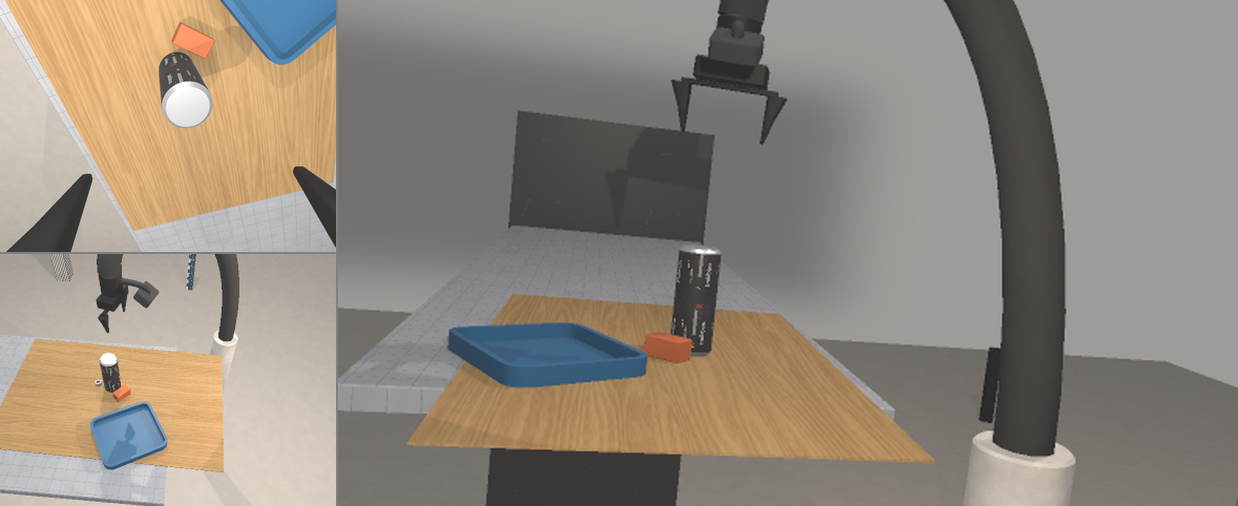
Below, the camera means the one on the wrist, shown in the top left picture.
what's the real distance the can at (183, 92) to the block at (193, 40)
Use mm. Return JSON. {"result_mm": 114}
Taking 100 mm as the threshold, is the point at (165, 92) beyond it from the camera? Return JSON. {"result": true}
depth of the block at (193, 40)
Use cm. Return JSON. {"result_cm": 31.7}
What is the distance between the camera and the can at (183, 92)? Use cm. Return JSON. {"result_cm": 23.7}
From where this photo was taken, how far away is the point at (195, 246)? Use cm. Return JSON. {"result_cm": 58.3}
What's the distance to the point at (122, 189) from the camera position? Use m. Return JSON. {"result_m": 0.475}
